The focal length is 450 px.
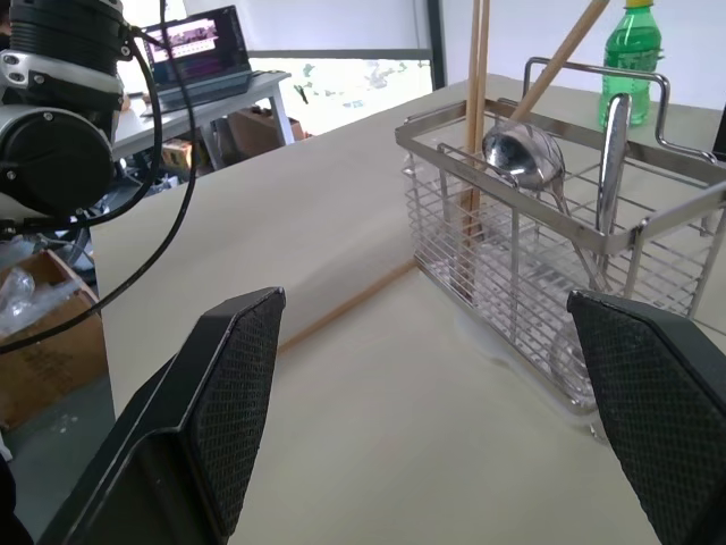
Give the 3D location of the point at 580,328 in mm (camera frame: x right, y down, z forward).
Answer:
(48, 12, 95)

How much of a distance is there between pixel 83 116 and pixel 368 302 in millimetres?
250

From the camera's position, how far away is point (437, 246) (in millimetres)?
384

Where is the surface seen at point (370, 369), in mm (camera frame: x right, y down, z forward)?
(10, 73, 336)

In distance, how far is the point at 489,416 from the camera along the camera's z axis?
0.932 feet

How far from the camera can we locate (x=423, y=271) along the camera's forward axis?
0.418 meters

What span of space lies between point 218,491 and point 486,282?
309 millimetres

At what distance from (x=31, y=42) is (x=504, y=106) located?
29.6 centimetres

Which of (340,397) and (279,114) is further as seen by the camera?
(279,114)

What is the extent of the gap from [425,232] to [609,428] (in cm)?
31.8

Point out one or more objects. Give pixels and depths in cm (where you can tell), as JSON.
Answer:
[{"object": "metal spoon", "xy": [523, 153], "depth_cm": 25.9}, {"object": "side desk", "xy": [242, 98]}]

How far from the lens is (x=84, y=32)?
251mm

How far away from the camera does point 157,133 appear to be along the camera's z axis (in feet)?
1.029

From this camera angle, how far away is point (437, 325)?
360 millimetres

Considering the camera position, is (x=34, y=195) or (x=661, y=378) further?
(x=34, y=195)

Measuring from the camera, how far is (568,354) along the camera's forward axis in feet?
0.901

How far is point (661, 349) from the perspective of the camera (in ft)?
0.226

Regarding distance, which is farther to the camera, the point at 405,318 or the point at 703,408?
the point at 405,318
